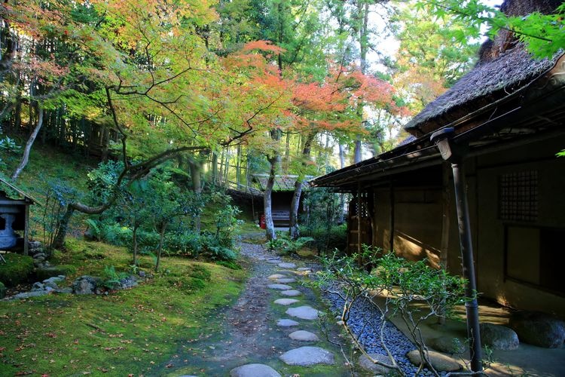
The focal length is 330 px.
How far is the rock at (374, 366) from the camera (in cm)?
359.4
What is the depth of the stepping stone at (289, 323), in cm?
511.3
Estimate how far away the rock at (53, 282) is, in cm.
543.8
